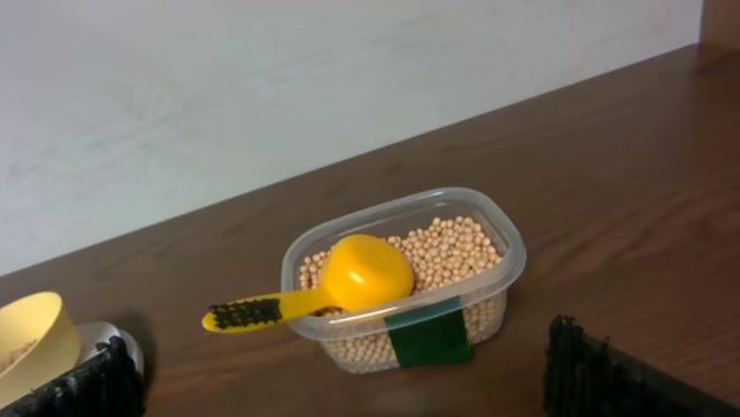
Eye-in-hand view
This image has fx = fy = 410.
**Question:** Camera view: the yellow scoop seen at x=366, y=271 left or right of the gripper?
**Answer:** right

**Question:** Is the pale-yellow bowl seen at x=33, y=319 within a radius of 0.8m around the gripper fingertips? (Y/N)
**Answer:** Y

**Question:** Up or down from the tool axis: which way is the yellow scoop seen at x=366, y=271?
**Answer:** down

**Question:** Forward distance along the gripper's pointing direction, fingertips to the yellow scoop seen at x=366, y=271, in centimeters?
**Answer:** about 16.3cm

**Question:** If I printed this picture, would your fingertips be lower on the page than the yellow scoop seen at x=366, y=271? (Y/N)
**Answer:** Y

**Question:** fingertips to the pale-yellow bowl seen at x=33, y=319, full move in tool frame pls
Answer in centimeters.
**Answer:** left by 27.0cm, down by 15.8cm, forward by 22.7cm

